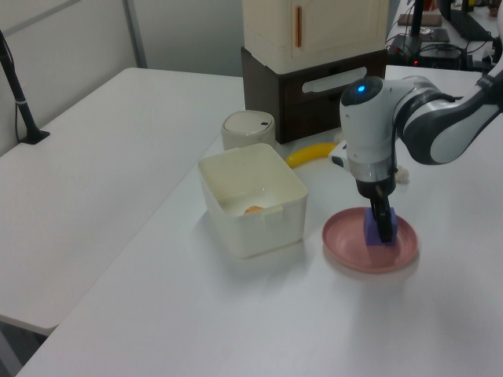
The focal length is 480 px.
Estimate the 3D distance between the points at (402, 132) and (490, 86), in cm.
14.4
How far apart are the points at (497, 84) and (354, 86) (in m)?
0.215
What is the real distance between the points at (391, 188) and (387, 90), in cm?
20.5
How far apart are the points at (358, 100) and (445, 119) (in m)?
0.136
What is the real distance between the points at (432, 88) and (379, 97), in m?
0.103
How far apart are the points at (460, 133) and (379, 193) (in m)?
0.213
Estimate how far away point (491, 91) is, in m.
0.715
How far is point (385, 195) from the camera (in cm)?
91.1
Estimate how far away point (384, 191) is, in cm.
90.4
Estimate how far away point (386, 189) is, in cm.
90.4
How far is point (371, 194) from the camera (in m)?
0.912
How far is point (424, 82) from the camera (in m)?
0.817
